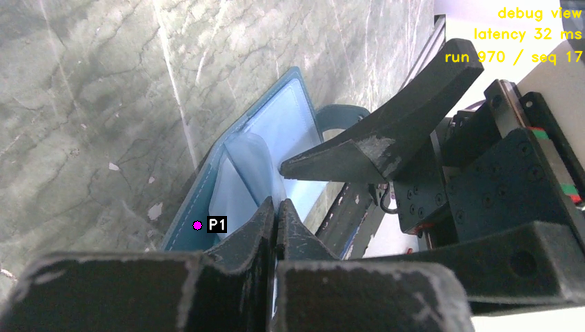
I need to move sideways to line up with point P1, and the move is 43 mm left.
